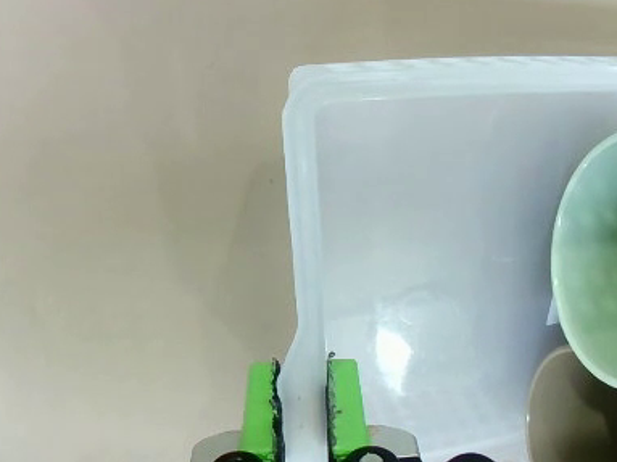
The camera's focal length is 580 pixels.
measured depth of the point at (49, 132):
0.213 m
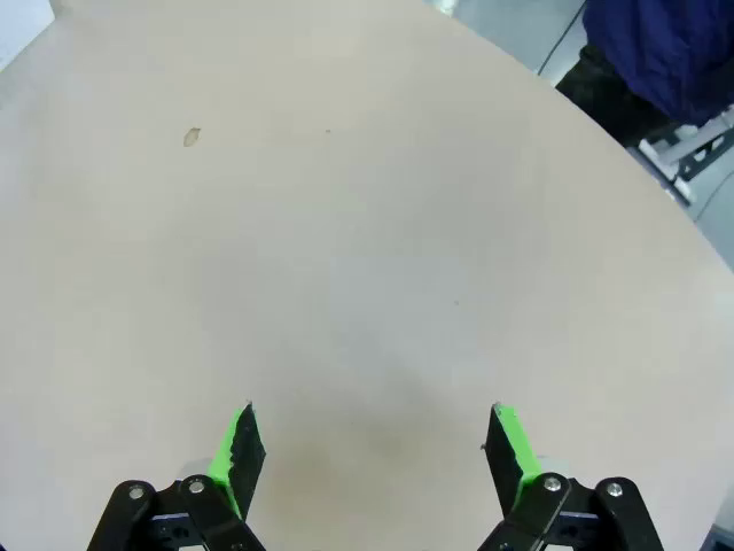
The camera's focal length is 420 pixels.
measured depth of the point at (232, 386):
0.238 m
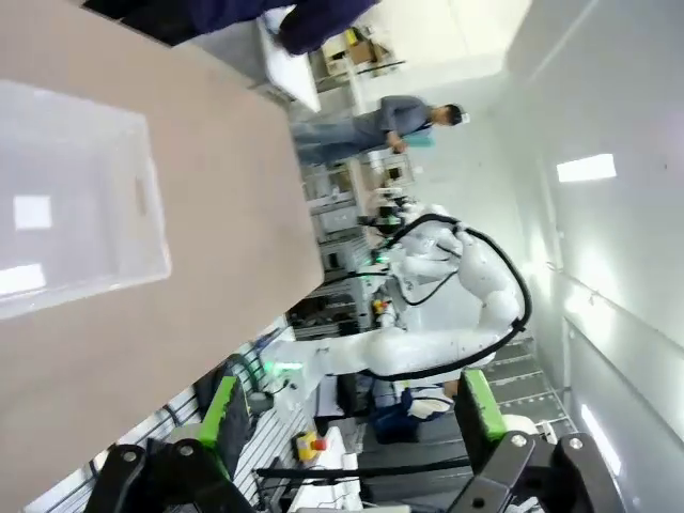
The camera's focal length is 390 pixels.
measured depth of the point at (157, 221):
0.474 m
